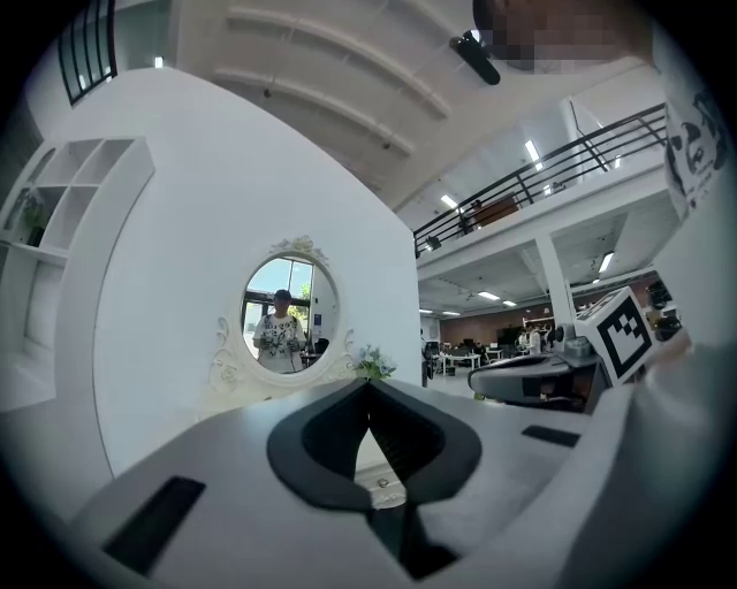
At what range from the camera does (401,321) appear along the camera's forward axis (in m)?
1.12

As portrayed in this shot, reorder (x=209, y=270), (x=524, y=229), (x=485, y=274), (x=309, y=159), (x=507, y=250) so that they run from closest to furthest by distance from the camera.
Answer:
(x=209, y=270) → (x=309, y=159) → (x=524, y=229) → (x=507, y=250) → (x=485, y=274)

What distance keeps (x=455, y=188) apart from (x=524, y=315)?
460.6 cm

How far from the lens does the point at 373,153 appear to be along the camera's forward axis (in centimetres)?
398.4

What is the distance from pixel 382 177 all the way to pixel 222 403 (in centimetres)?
596.8

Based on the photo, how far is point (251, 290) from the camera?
676 millimetres

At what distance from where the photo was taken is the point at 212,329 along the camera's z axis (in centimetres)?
55.5

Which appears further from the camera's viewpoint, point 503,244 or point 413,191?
point 413,191

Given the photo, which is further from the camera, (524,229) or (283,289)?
(524,229)

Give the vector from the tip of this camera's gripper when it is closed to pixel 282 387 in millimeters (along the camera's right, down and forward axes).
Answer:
(-362, 336, 527)

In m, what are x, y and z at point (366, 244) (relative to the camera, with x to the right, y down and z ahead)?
(-0.004, -0.325, 1.103)

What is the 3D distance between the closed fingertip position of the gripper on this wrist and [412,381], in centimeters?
111.4

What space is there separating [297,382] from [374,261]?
809 millimetres

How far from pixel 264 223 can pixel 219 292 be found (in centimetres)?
39.4

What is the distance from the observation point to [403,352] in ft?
3.50

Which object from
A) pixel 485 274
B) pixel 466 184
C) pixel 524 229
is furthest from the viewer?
pixel 466 184

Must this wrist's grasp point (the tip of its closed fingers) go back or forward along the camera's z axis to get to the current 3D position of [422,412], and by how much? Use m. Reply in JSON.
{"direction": "back", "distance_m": 0.046}

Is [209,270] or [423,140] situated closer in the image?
[209,270]

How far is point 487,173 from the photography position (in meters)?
3.52

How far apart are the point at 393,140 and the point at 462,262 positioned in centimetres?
367.3

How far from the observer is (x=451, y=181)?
4.07 metres

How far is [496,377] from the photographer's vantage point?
0.14 meters

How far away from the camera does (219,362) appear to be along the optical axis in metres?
0.54

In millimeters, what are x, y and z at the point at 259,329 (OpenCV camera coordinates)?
(-456, 150, 664)

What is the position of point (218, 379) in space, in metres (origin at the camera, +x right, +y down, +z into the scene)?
(-0.579, 0.330, 0.515)

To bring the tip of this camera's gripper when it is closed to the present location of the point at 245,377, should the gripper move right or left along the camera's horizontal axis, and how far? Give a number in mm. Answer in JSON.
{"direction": "left", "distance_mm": 492}

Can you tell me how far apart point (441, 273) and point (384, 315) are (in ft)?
8.80
